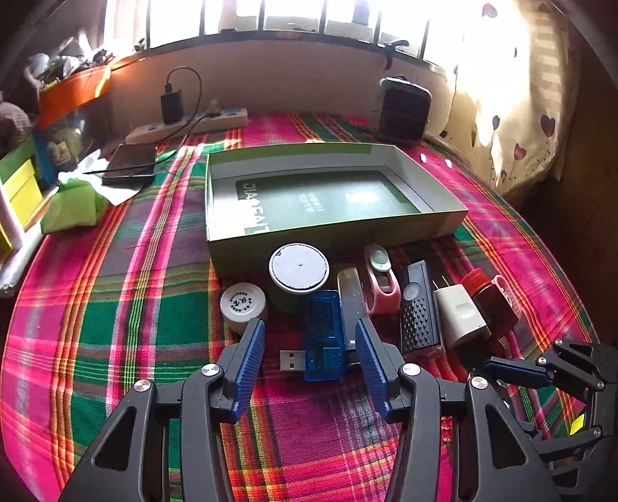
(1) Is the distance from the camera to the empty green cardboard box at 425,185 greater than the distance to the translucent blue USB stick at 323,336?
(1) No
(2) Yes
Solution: (2) Yes
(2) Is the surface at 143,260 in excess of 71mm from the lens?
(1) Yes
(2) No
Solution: (1) Yes
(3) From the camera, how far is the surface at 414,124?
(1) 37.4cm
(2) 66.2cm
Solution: (1) 37.4cm
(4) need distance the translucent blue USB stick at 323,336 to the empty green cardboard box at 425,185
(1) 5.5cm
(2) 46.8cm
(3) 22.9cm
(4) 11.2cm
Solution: (3) 22.9cm
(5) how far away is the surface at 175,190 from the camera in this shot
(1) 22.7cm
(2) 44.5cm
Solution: (1) 22.7cm
